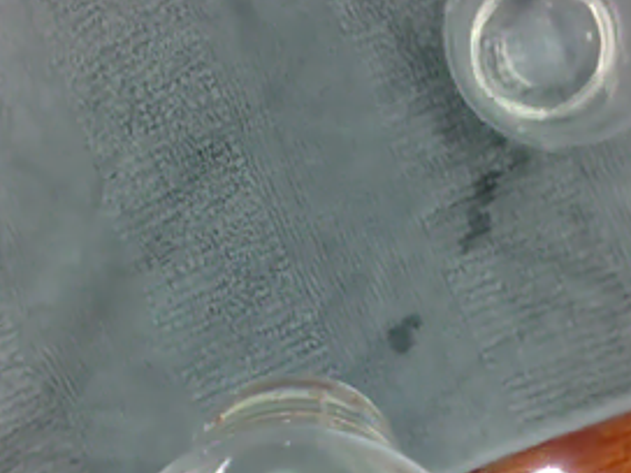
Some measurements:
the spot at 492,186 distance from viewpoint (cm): 43.7
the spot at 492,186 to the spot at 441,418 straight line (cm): 10.1
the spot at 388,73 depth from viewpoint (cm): 43.7
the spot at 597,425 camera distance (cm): 44.8
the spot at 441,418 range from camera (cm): 44.9
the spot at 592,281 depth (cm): 43.6
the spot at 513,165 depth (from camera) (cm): 43.4
